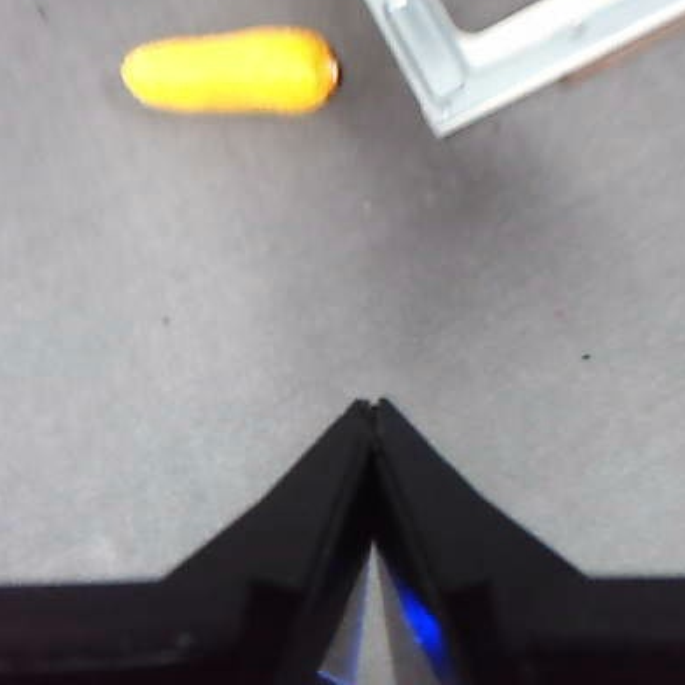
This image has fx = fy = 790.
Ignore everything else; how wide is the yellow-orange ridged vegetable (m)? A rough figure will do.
Roughly 0.05 m
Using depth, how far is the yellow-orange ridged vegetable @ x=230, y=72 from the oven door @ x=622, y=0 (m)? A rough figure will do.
Roughly 0.21 m
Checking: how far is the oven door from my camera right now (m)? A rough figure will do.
Roughly 0.40 m
